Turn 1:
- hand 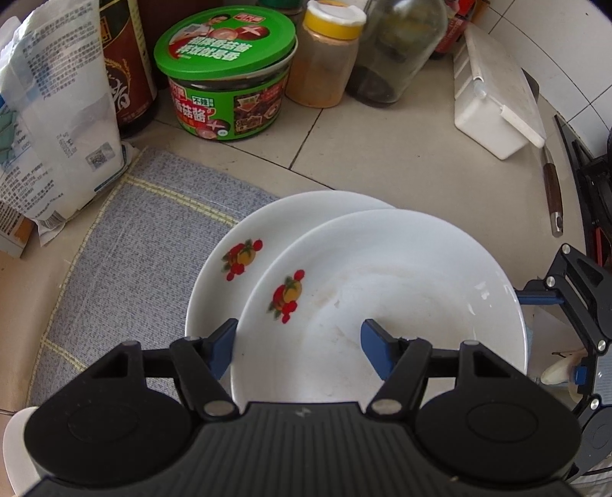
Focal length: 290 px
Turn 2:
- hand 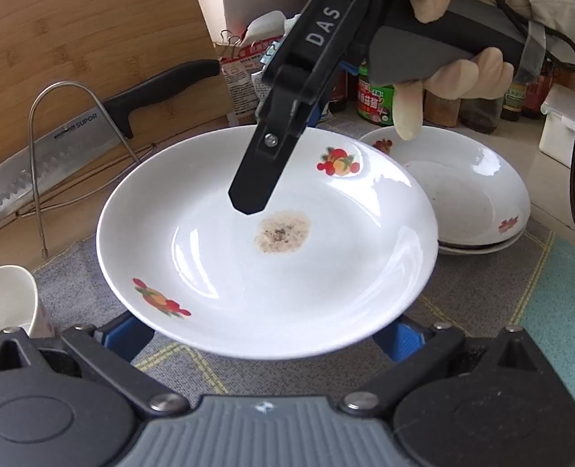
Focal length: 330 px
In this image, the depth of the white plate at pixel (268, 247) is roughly eighteen centimetres.
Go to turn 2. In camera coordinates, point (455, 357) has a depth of eight centimetres.
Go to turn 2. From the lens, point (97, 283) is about twenty-four centimetres away.
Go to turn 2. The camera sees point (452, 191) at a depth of thirty-two centimetres.
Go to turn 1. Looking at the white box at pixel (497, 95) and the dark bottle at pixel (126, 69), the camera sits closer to the dark bottle.
